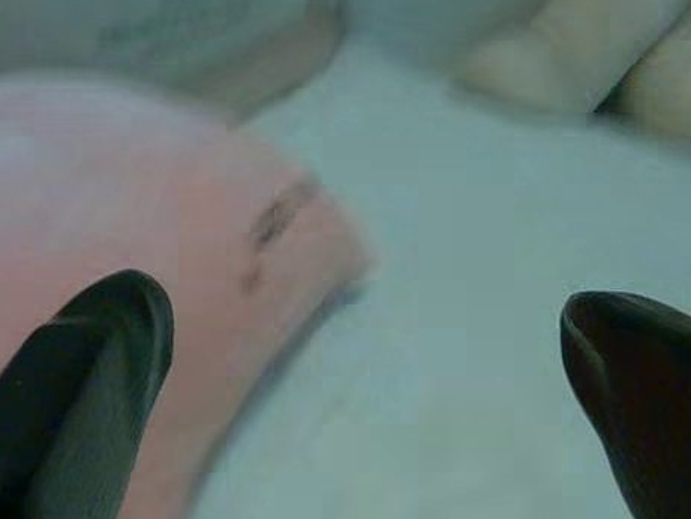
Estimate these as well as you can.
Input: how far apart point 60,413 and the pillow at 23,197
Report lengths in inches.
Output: 8.7 inches
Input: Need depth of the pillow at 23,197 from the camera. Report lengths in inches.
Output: 9.9 inches
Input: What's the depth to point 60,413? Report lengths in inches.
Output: 2.4 inches
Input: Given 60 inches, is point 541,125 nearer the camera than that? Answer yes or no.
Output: yes
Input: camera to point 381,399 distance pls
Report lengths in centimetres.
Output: 35.9 centimetres
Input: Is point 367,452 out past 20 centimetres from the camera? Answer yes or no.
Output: yes
